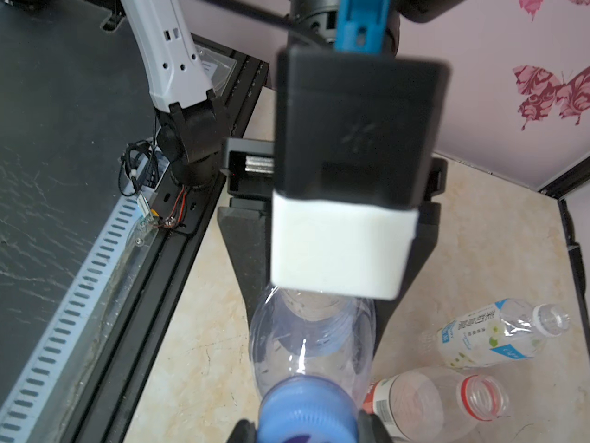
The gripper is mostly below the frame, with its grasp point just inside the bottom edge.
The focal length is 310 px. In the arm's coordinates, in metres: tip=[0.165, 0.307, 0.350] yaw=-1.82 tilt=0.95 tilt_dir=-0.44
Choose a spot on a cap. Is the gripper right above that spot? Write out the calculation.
Cap: pixel (307, 432)
Going straight down, the gripper lands at: (306, 434)
Offset right in the picture ~ -0.003 m
Offset up in the picture ~ 0.000 m
Picture right, in the arm's axes = (cos(yaw), sin(yaw)) = (cos(-1.82), sin(-1.82)) = (-0.247, -0.969)
Picture up, in the arm's axes = (-sin(yaw), cos(yaw)) = (0.969, -0.247)
Move = offset right * picture right + offset up * picture up = -0.003 * (-0.247, -0.969) + 0.000 * (0.969, -0.247) = (0.001, 0.003) m
Target = tip + move = (0.165, 0.307) + (0.001, 0.003) = (0.166, 0.310) m
Length of the move = sqrt(0.001**2 + 0.003**2) = 0.003 m
Lined up (within 0.02 m)? 0.003 < 0.02, so yes
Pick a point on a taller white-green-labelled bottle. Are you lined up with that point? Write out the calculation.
Taller white-green-labelled bottle: pixel (499, 333)
Going straight down, the gripper lands at: (306, 434)
Offset right in the picture ~ 0.262 m
Offset up in the picture ~ 0.087 m
Picture right, in the arm's axes = (cos(yaw), sin(yaw)) = (cos(-1.82), sin(-1.82)) = (-0.247, -0.969)
Picture up, in the arm's axes = (-sin(yaw), cos(yaw)) = (0.969, -0.247)
Move = offset right * picture right + offset up * picture up = 0.262 * (-0.247, -0.969) + 0.087 * (0.969, -0.247) = (0.020, -0.275) m
Target = tip + move = (0.165, 0.307) + (0.020, -0.275) = (0.185, 0.032) m
Length of the move = sqrt(0.020**2 + (-0.275)**2) = 0.276 m
Lined up (within 0.02 m)? 0.276 >= 0.02, so no
